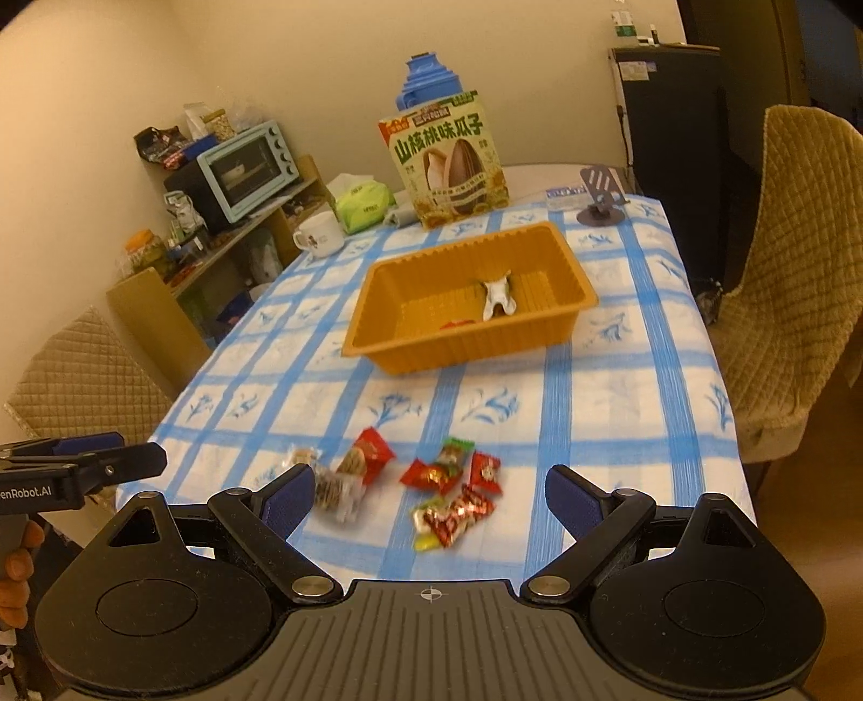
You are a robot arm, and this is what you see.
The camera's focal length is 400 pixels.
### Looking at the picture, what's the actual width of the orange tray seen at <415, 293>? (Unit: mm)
276 mm

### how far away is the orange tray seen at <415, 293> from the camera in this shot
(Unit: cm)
58.3 cm

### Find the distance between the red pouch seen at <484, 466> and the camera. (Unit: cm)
33.2 cm

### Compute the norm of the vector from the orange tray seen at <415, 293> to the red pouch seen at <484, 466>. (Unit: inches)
12.8 in

